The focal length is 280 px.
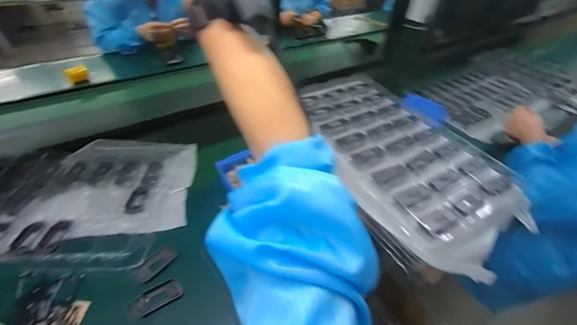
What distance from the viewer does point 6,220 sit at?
0.560m

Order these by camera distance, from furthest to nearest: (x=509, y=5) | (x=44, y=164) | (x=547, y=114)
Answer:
(x=509, y=5) → (x=547, y=114) → (x=44, y=164)

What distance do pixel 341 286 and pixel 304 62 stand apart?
1247 mm

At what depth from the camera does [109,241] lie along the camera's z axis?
53.1 cm

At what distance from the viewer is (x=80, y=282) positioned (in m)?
0.482

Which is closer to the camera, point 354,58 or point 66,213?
point 66,213

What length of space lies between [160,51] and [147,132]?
0.603m

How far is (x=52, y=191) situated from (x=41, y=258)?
177 millimetres

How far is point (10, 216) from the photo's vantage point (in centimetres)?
56.7

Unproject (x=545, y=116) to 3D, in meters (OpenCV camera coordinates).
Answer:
(1.048, -0.186, 1.124)

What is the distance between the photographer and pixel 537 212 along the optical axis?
0.662 metres

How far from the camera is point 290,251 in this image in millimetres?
185

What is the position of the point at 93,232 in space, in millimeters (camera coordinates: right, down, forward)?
(-394, 141, 558)

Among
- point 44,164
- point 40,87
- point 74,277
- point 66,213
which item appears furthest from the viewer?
point 40,87

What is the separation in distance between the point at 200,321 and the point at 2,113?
93.6cm

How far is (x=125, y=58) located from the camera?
1233mm

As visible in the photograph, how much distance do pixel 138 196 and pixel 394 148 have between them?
58.0 centimetres

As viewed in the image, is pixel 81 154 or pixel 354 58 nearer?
pixel 81 154

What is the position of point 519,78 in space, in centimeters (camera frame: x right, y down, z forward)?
(97.7, -35.5, 116.4)

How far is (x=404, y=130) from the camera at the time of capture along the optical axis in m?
0.661

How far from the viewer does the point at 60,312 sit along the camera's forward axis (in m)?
0.449

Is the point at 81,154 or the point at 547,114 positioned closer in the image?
the point at 81,154

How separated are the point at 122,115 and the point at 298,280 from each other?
38.43 inches
